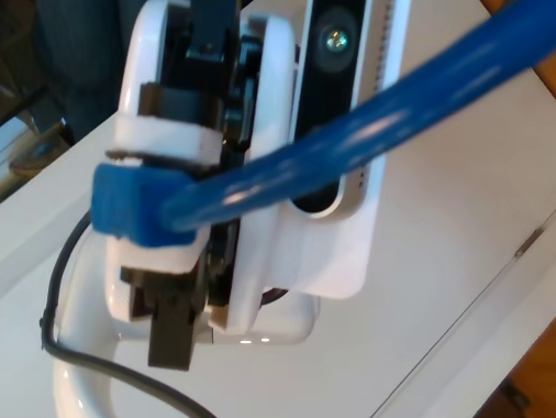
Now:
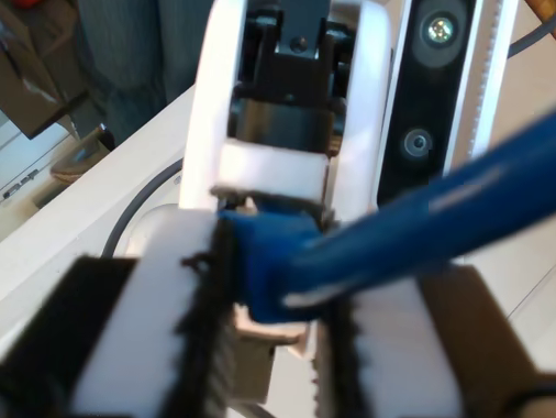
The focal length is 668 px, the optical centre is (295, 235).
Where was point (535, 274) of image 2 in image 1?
[490, 270]
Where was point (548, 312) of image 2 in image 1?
[503, 307]
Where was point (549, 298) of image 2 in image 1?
[504, 293]
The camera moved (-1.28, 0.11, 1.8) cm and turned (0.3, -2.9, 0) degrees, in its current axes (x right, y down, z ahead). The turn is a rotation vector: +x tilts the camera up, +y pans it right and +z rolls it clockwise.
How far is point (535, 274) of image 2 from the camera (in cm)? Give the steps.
Match in image 1: (490, 270)
Lens distortion: small
Without the rotation = (490, 270) rotated by (-0.3, 2.9, 0) degrees = (527, 274)
Shift in x = 527 − 535 = -8 px, too small to triangulate
Estimated depth ≈ 178.2 cm
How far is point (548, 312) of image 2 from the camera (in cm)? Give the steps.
Match in image 1: (503, 307)
Lens distortion: small
Without the rotation = (503, 307) rotated by (-0.3, 2.9, 0) degrees = (541, 312)
Shift in x = 541 − 548 = -7 px, too small to triangulate
Estimated depth ≈ 177.5 cm
